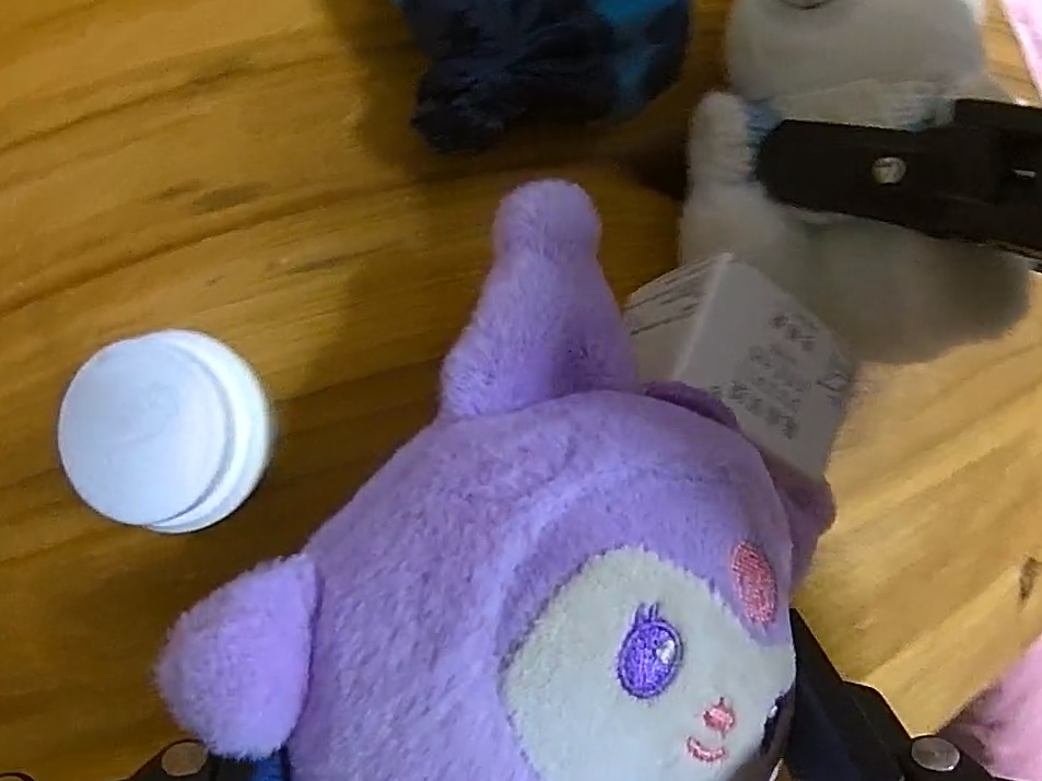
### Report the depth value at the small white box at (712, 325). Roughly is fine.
12 cm

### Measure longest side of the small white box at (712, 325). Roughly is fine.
5 cm

